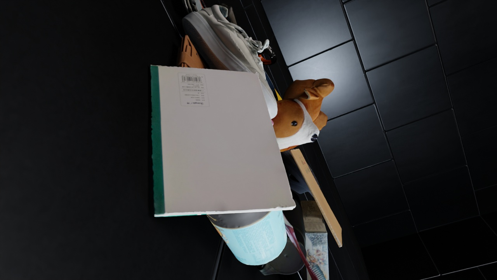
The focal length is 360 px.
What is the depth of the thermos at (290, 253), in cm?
63.7
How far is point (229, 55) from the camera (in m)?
0.562
